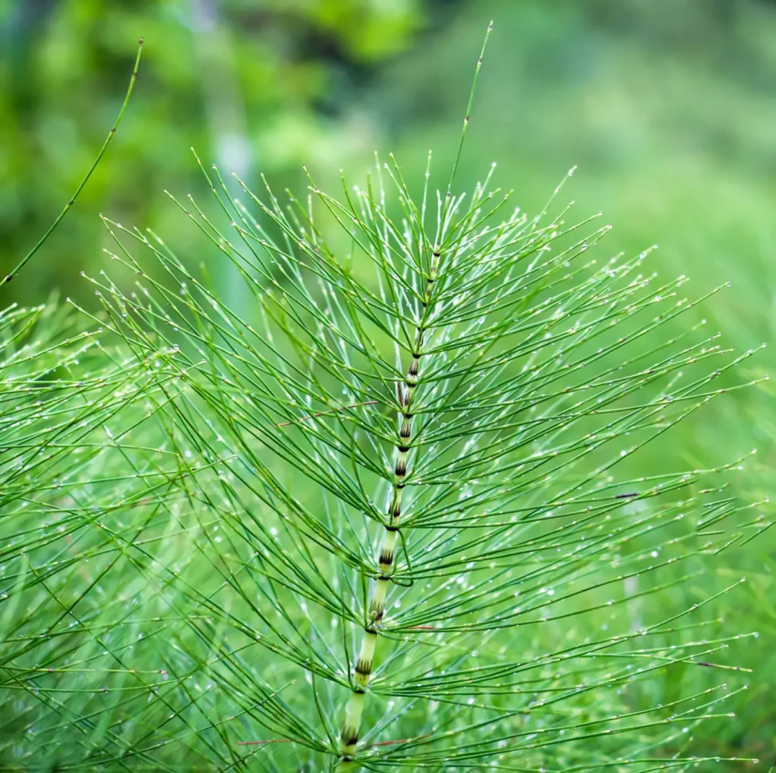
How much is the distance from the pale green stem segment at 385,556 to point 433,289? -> 4.4 inches
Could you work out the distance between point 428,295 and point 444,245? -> 0.8 inches
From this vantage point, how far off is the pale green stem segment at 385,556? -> 20.1 inches
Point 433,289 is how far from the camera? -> 19.8 inches
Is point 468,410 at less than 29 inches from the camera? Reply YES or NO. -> YES
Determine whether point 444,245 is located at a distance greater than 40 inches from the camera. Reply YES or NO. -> NO
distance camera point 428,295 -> 19.7 inches
